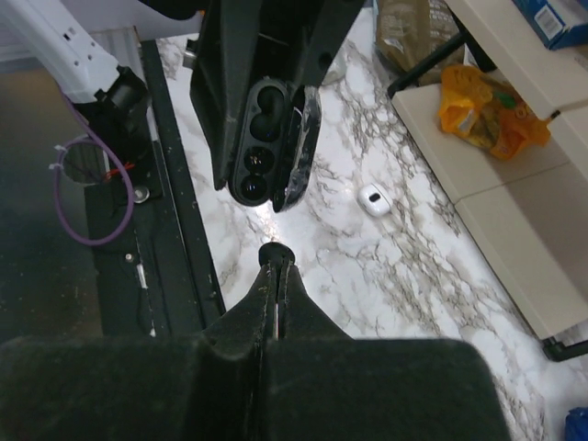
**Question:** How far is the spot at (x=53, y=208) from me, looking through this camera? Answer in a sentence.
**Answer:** Relative to the camera, the spot at (x=53, y=208) sits at a depth of 529 mm.

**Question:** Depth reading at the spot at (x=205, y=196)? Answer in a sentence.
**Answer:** The scene depth at the spot at (x=205, y=196) is 564 mm.

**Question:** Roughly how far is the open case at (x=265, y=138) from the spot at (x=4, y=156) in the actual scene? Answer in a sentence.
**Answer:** The straight-line distance between the open case at (x=265, y=138) and the spot at (x=4, y=156) is 576 mm.

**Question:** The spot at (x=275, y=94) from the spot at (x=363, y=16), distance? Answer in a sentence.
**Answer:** The real-world distance between the spot at (x=275, y=94) and the spot at (x=363, y=16) is approximately 722 mm.

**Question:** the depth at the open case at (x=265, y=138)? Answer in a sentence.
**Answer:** Measured from the camera, the open case at (x=265, y=138) is 192 mm away.

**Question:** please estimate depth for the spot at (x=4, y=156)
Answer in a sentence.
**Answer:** From where the picture was taken, the spot at (x=4, y=156) is about 558 mm away.

